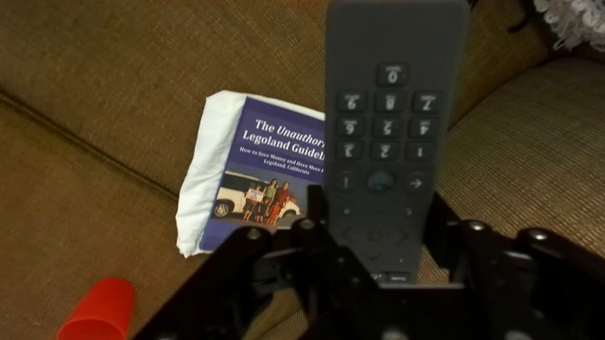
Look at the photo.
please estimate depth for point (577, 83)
43.5 centimetres
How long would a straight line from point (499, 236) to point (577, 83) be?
43.5 centimetres
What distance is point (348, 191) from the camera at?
14.4 centimetres
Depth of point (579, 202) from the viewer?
34.4 centimetres
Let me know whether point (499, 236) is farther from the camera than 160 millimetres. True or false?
false
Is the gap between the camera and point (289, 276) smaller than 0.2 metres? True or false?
true
